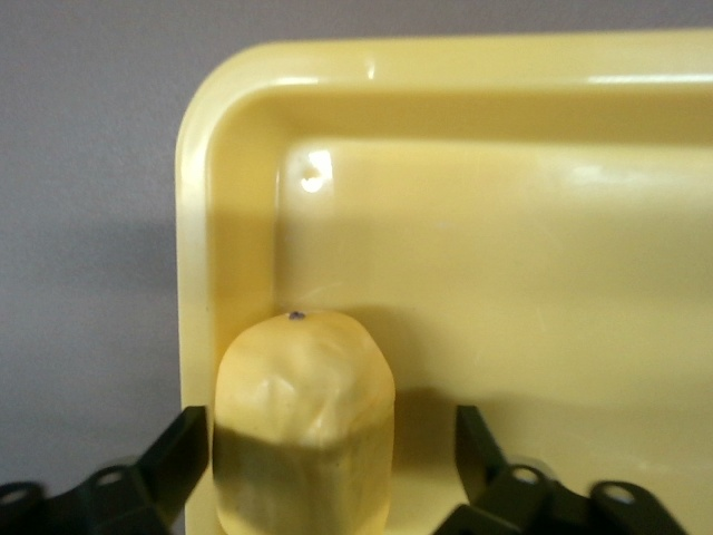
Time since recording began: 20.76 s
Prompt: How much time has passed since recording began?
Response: 20.76 s have passed since recording began.

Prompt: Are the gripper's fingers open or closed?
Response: Open

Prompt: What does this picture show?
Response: It shows a black gripper positioned around a pale yellow, rounded object in a yellow tray.

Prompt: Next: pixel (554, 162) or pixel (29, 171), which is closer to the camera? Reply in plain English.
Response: Pixel (554, 162) is in front.

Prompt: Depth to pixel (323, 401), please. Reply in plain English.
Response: It's about 12.9 cm away.

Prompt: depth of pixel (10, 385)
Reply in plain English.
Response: Looks like 21.7 cm.

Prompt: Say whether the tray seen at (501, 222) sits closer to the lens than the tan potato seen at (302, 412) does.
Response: No

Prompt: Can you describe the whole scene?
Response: A yellow tray with rounded corners rests on a plain grey surface. Inside it, near the left side, is a pale yellow, potato-like object with a small dark spot at its top end. Two black gripper fingers reach in from the bottom of the view, one on each side of the object.

